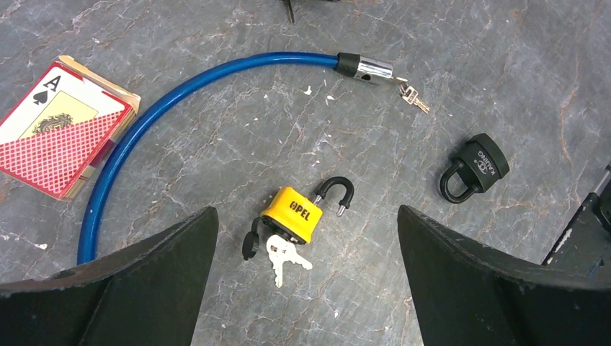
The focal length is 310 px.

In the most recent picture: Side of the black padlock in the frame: right.
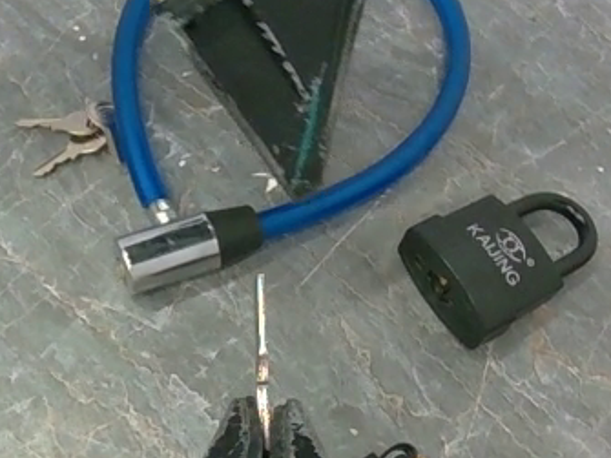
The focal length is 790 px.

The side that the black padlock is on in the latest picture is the right.
